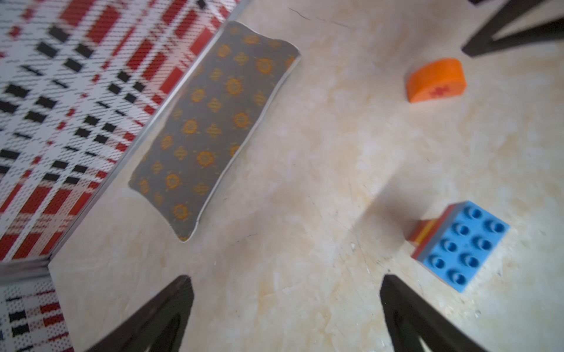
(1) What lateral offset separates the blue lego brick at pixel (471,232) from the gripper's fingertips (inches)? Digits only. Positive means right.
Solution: 6
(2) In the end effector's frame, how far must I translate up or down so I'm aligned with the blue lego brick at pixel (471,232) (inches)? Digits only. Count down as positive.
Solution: 1
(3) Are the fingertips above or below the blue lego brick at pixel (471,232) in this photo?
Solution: below
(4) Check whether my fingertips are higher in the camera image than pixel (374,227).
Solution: no
